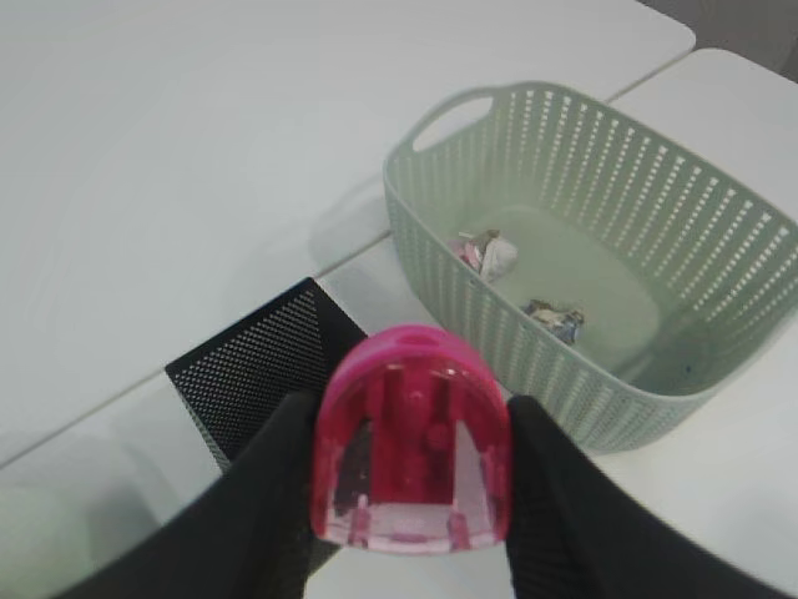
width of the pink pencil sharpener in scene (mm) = 34
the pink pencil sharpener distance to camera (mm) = 108
